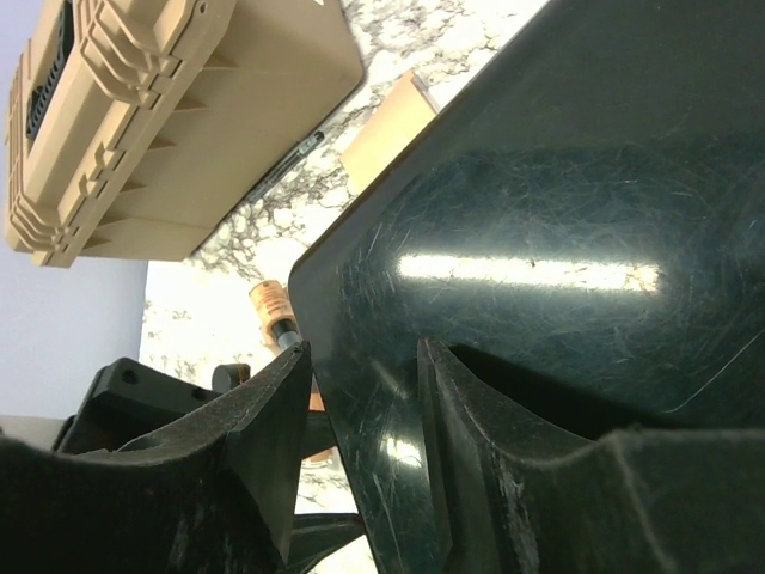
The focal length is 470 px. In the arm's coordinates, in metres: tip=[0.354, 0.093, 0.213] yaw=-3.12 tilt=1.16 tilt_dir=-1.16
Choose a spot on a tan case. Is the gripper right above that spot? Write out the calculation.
Tan case: pixel (182, 96)
Spot straight below the gripper: (403, 351)
Gap right in the picture ≈ -0.250 m
Gap up in the picture ≈ 0.209 m
Picture right, in the arm's axes = (cos(yaw), sin(yaw)) = (cos(-3.12), sin(-3.12)) = (-1.000, -0.022)
Picture up, in the arm's axes = (-sin(yaw), cos(yaw)) = (0.022, -1.000)
Move = gap right * picture right + gap up * picture up = -0.250 * (-1.000, -0.022) + 0.209 * (0.022, -1.000) = (0.255, -0.203) m
New position = tip + move = (0.354, 0.093) + (0.255, -0.203) = (0.609, -0.110) m
Length of the move = sqrt(0.255^2 + (-0.203)^2) = 0.326 m
Lined up (within 0.02 m)? 0.326 >= 0.02, so no
